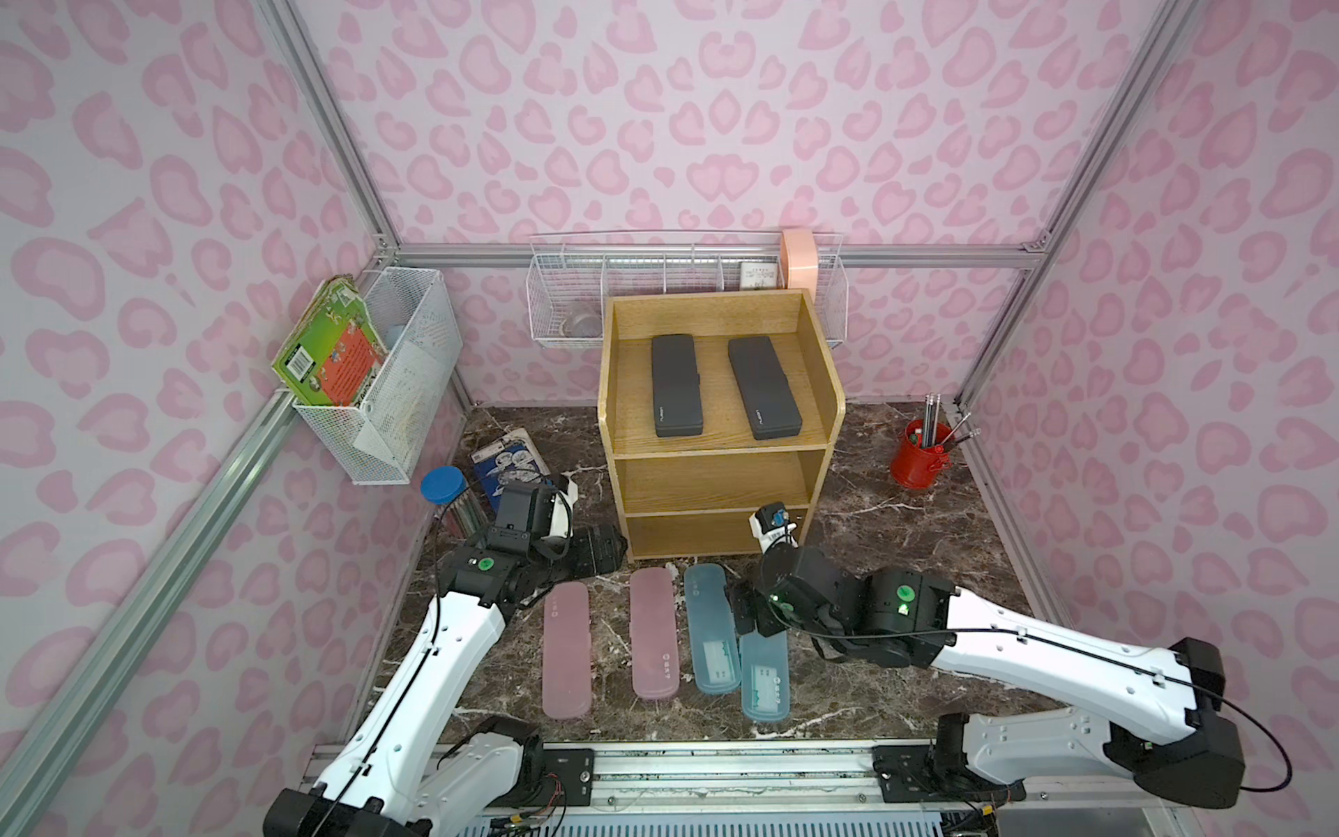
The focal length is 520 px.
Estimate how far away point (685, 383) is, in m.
0.791
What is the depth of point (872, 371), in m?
1.214
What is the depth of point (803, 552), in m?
0.498
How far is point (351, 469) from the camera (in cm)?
79.2
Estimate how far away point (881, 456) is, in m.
1.137
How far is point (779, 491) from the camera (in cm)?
86.6
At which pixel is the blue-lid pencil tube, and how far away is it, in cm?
(459, 514), 87.5 cm
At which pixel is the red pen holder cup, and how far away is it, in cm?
(920, 455), 102.7 cm
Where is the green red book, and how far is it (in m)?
(332, 352), 0.733 m
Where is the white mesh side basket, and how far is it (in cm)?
(379, 439), 73.6 cm
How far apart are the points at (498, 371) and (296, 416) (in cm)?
53.6
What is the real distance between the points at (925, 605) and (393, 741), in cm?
46.0
